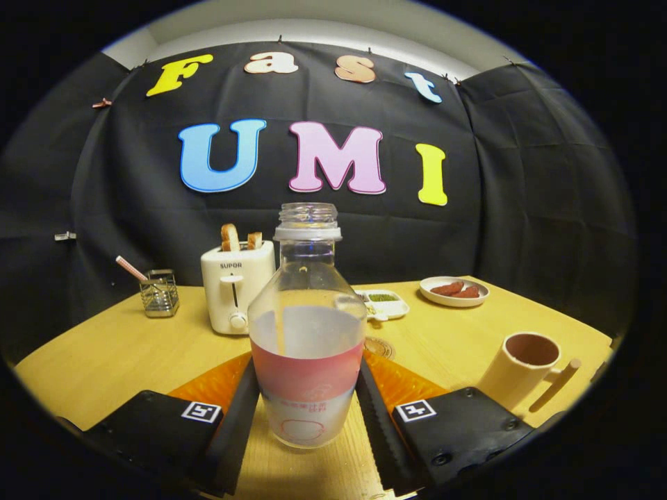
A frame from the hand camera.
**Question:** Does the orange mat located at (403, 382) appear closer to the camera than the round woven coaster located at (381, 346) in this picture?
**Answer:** yes

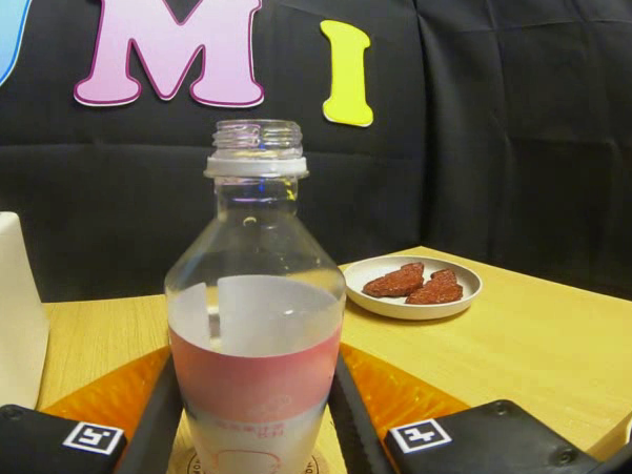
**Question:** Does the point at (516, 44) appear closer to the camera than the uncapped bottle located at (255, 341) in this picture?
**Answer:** no

